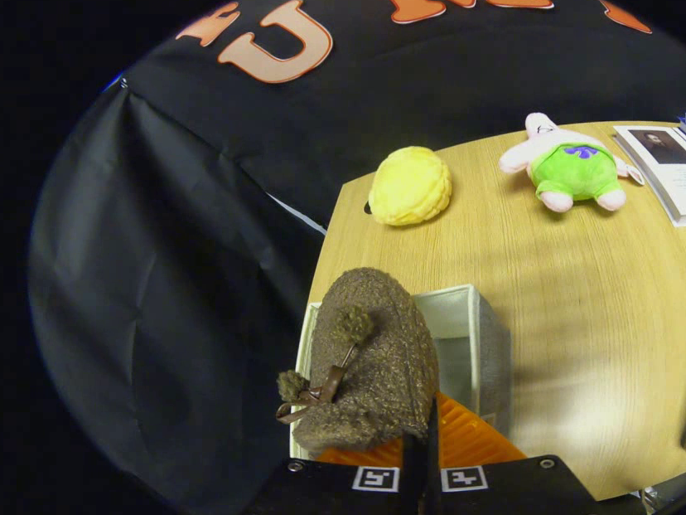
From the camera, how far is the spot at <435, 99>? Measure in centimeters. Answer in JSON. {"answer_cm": 51.3}
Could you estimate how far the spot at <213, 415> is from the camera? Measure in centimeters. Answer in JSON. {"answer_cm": 59.0}
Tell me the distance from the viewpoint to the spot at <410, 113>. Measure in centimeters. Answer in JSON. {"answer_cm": 57.3}
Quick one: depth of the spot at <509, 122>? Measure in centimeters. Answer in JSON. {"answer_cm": 48.3}
